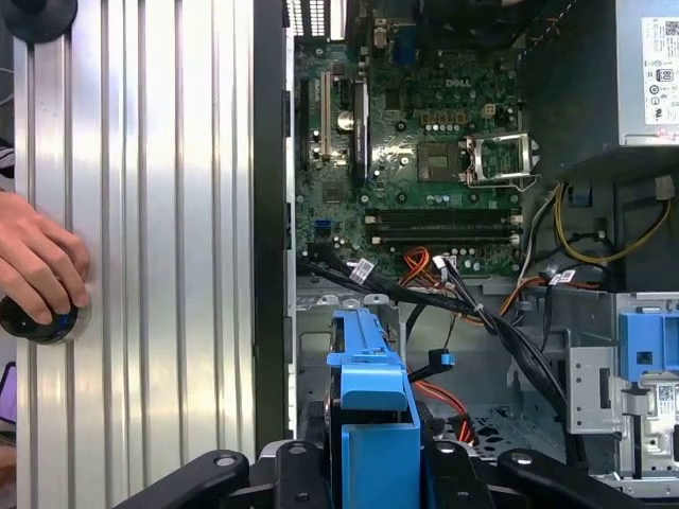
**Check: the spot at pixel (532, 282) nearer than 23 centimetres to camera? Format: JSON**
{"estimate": false}

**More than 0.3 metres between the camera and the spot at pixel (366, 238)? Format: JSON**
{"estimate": true}

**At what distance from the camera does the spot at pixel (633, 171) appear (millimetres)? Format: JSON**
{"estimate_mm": 378}

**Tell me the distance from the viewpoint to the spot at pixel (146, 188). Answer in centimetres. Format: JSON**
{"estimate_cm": 45.1}

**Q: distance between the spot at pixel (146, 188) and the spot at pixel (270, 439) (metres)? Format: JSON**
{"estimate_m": 0.308}

